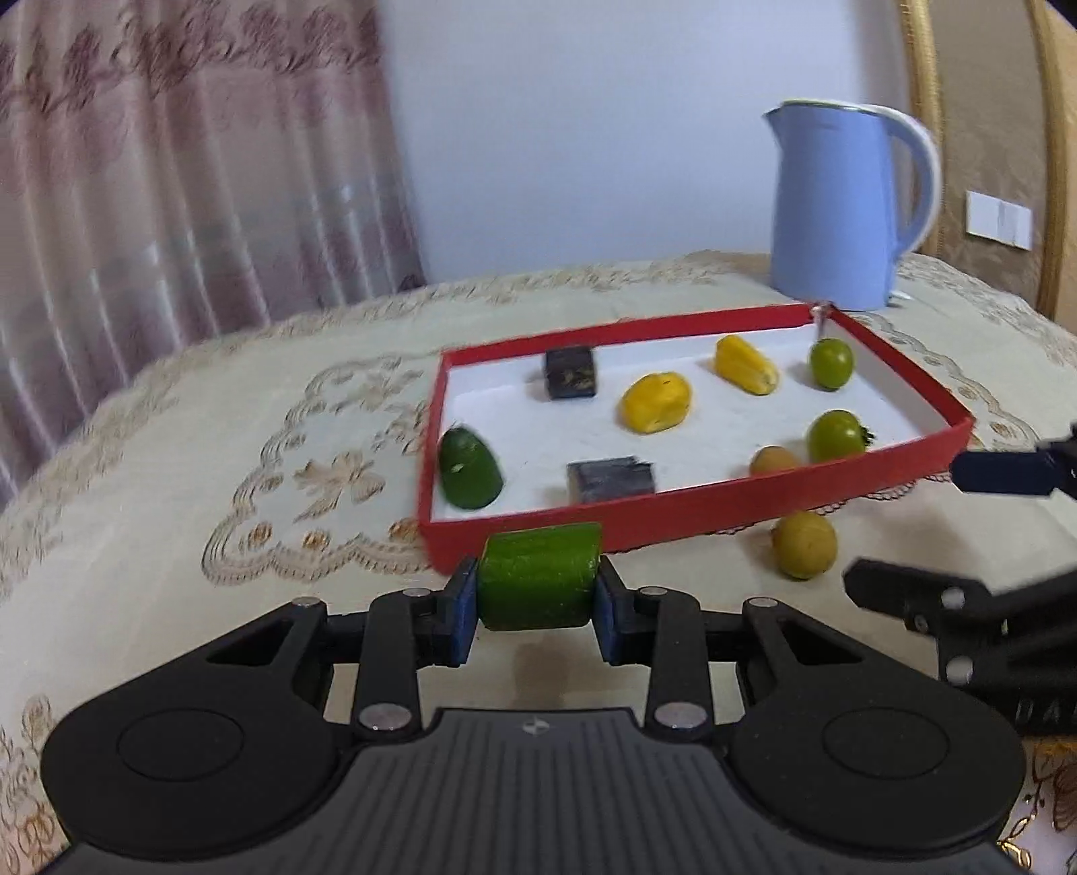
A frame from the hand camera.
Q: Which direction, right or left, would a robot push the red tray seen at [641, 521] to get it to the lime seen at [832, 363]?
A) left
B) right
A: B
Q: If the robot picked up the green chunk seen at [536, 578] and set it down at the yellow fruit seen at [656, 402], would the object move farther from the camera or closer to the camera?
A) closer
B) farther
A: B
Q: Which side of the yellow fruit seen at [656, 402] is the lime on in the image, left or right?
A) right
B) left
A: A
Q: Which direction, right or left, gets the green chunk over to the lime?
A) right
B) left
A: A
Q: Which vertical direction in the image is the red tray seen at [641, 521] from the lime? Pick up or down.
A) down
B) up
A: A
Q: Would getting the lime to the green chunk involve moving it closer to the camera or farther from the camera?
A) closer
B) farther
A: A
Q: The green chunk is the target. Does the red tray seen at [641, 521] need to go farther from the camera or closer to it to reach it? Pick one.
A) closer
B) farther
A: A
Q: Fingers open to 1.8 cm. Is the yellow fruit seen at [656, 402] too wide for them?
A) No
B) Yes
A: B
